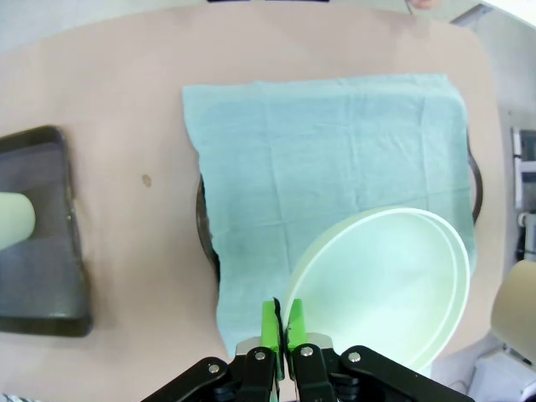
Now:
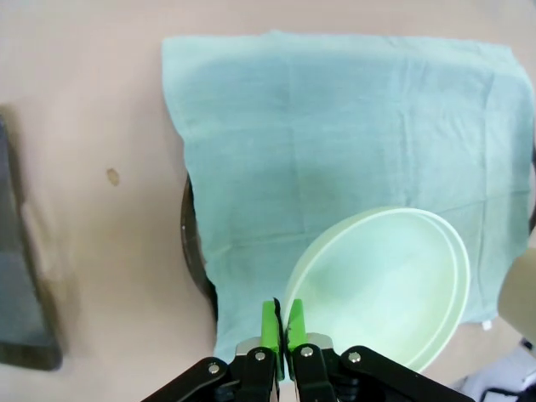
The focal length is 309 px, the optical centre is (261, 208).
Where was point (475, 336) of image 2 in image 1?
hidden
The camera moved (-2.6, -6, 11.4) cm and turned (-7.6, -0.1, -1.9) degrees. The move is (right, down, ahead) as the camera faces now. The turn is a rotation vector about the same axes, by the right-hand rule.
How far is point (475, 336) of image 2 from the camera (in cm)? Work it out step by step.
Same point in image 1: hidden, so can't triangulate
Estimated depth: about 36.4 cm
